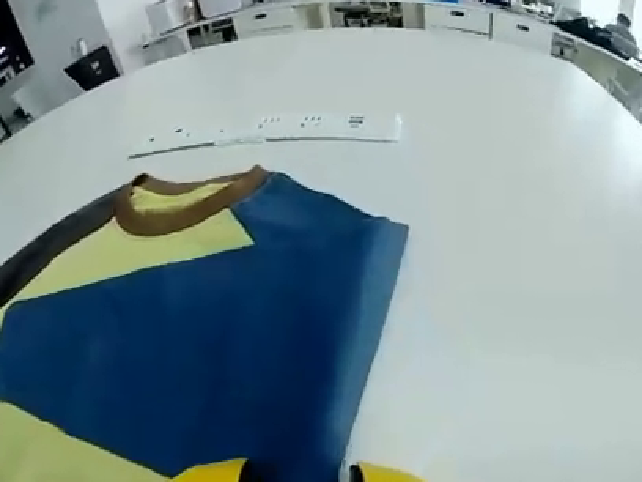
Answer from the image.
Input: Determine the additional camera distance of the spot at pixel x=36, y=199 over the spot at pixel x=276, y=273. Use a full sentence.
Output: Along the optical axis, the spot at pixel x=36, y=199 lies beyond the spot at pixel x=276, y=273 by 16.6 cm.
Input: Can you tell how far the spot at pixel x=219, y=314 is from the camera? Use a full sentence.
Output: The spot at pixel x=219, y=314 lies at roughly 16.0 cm from the camera.
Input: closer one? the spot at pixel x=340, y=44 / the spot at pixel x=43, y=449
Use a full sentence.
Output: Between the spot at pixel x=43, y=449 and the spot at pixel x=340, y=44, the nearer to the camera turns out to be the spot at pixel x=43, y=449.
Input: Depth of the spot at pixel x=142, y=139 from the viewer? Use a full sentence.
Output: The distance between the lens and the spot at pixel x=142, y=139 is 36.7 cm.
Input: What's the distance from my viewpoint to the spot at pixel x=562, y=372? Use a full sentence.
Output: The spot at pixel x=562, y=372 appears at a camera distance of 12.2 cm.
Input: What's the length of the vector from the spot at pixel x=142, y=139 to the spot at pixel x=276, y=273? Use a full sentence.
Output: The spot at pixel x=142, y=139 and the spot at pixel x=276, y=273 sit about 31.8 cm from each other.
